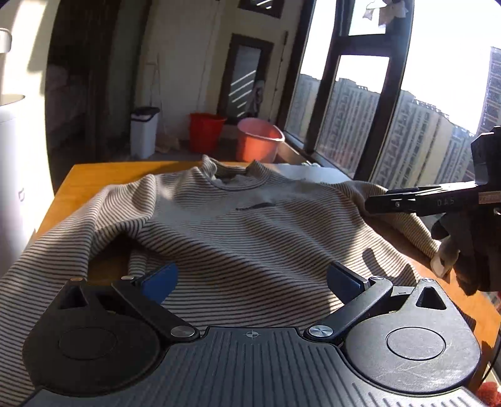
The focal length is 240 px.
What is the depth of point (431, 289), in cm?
7.2
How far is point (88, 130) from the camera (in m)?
1.098
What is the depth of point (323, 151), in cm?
172.0
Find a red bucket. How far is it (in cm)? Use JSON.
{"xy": [206, 127], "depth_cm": 184.9}
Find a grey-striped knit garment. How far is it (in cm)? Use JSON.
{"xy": [251, 239], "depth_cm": 21.7}
